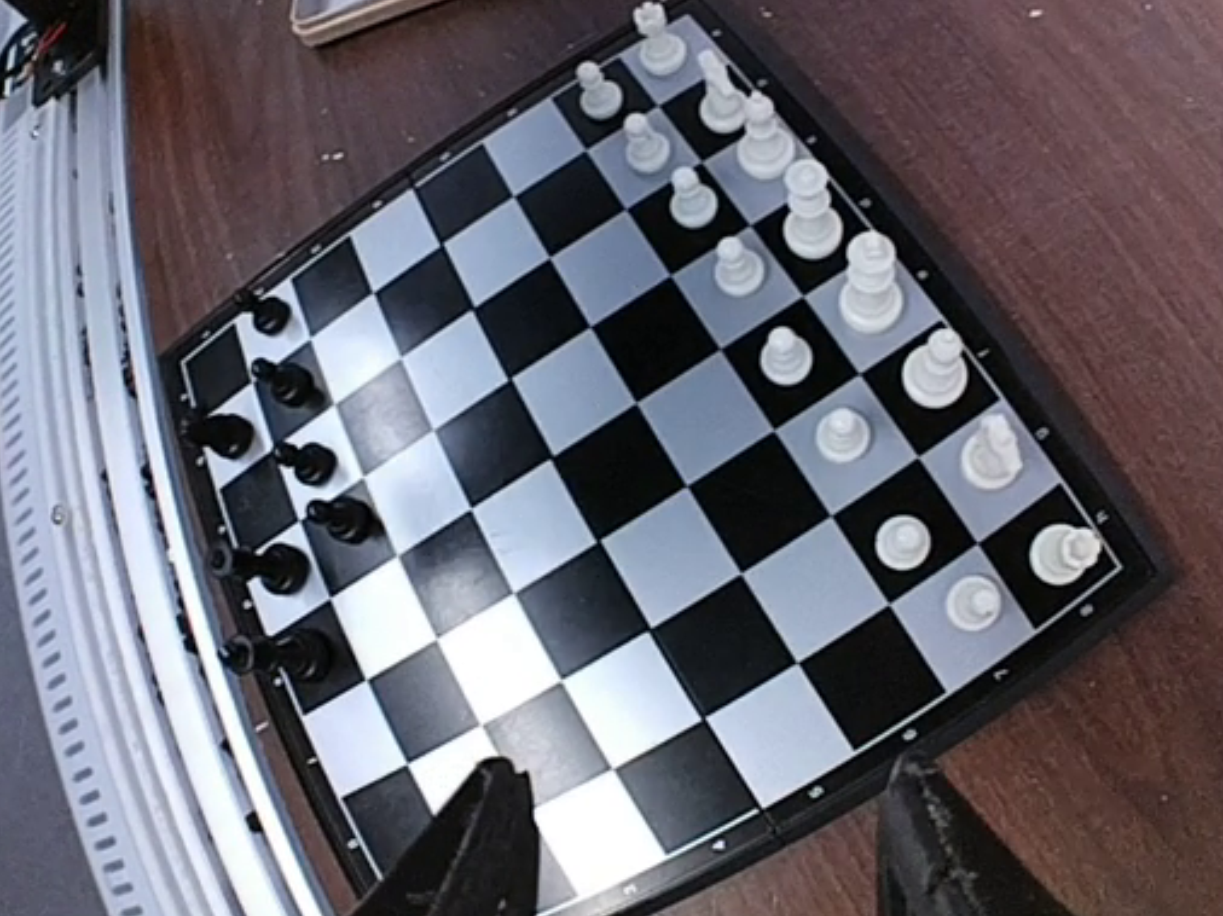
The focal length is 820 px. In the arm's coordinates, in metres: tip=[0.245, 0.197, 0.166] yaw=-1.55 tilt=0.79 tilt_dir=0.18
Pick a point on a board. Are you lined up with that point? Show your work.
Board: pixel (619, 586)
Spot straight below the gripper: (777, 714)
Offset right in the picture ≈ -0.047 m
Offset up in the picture ≈ 0.039 m
Picture right, in the arm's axes = (cos(yaw), sin(yaw)) = (cos(-1.55), sin(-1.55)) = (0.021, -1.000)
Picture up, in the arm's axes = (-sin(yaw), cos(yaw)) = (1.000, 0.021)
Move = offset right × picture right + offset up × picture up = -0.047 × (0.021, -1.000) + 0.039 × (1.000, 0.021) = (0.038, 0.048) m
New position = tip + move = (0.245, 0.197) + (0.038, 0.048) = (0.283, 0.245) m
Distance to move = √(0.038² + 0.048²) = 0.061 m
Lined up (within 0.02 m)? 0.061 ≥ 0.02, so no
